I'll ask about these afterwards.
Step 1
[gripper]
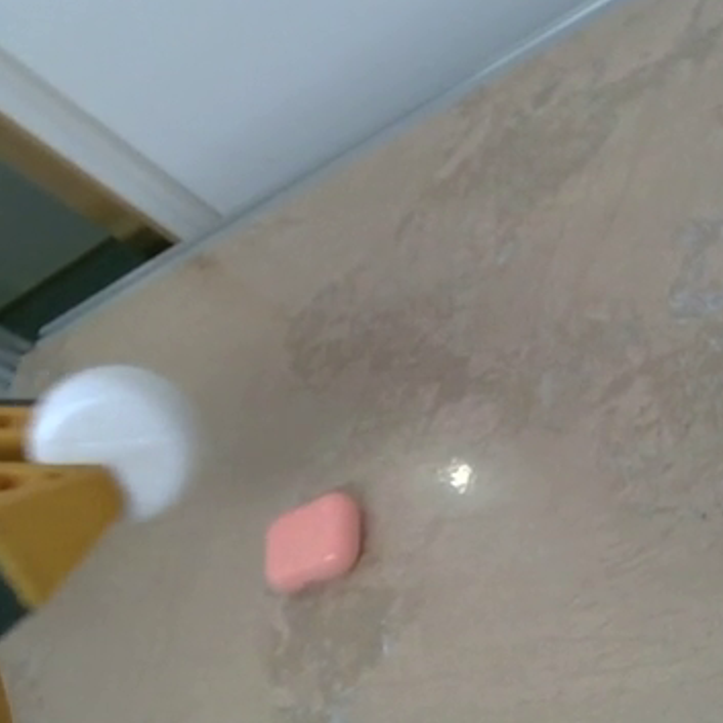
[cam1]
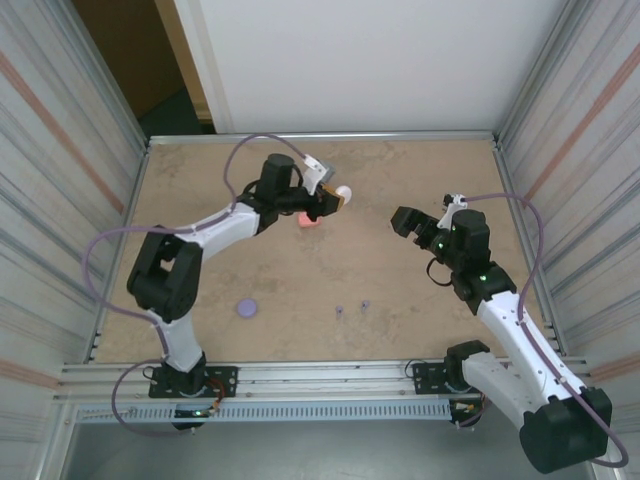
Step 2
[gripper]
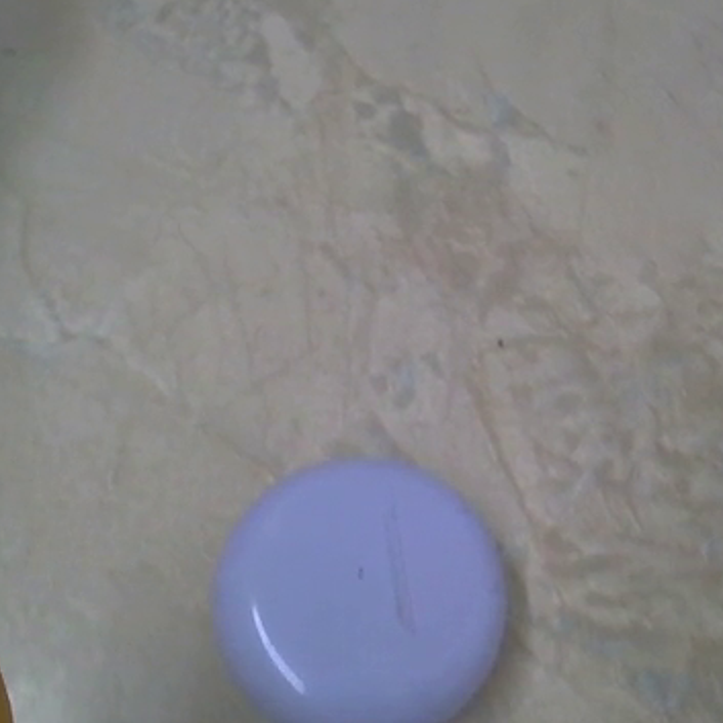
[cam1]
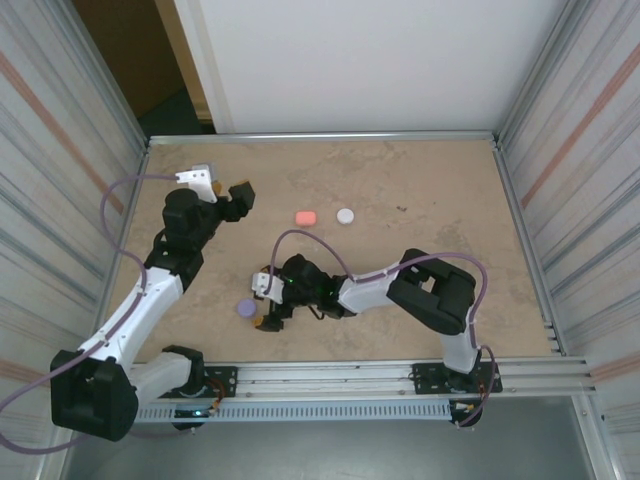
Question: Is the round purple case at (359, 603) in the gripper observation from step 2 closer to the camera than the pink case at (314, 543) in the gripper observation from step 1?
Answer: yes

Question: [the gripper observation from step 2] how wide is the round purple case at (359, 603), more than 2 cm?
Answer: yes

